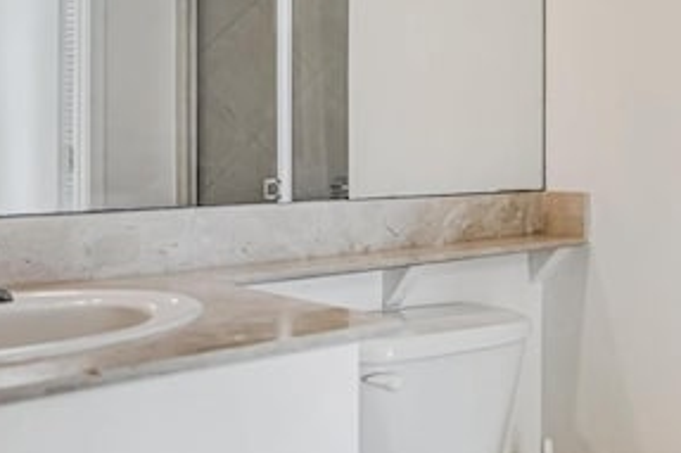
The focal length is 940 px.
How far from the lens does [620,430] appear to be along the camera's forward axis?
82.1 inches

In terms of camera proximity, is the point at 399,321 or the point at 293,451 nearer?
the point at 293,451

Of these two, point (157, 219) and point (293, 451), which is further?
point (157, 219)

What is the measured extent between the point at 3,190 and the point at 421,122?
920mm

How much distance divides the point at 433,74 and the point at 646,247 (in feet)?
1.99

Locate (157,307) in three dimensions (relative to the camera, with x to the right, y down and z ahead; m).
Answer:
(-0.24, 0.11, 1.31)

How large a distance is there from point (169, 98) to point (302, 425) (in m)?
0.79

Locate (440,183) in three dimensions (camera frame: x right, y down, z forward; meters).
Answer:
(0.23, -0.10, 2.11)

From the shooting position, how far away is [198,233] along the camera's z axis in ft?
5.65

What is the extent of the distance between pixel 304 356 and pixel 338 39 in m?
1.00

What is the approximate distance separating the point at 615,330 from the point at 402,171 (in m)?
0.59

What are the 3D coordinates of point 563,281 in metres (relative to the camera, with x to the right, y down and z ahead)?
(0.52, 0.13, 2.18)

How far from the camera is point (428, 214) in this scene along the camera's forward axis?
2049 millimetres

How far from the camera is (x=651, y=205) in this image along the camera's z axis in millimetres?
1990

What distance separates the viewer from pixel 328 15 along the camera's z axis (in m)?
1.94

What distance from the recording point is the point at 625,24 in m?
2.00

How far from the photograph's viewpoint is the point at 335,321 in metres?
1.19

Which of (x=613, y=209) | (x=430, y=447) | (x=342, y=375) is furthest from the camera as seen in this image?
(x=613, y=209)

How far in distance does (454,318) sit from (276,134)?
19.8 inches

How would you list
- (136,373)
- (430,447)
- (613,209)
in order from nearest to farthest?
(136,373) → (430,447) → (613,209)

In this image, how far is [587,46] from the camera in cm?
209

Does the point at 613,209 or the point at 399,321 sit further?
the point at 613,209

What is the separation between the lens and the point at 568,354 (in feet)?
7.14
